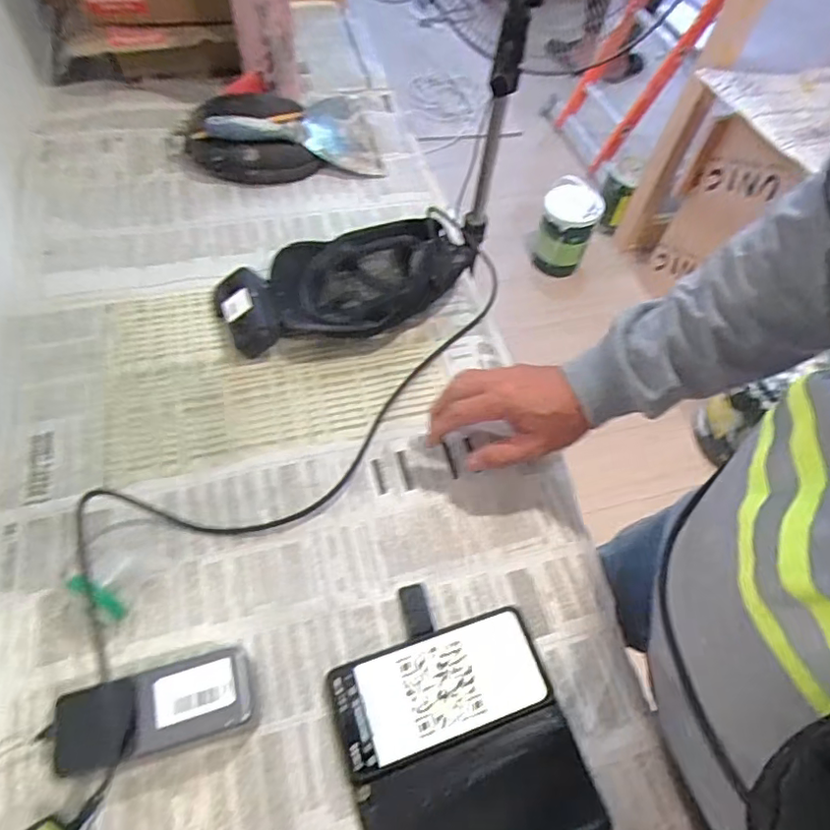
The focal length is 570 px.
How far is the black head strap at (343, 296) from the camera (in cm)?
65.9
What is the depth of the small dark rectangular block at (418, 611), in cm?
48.9
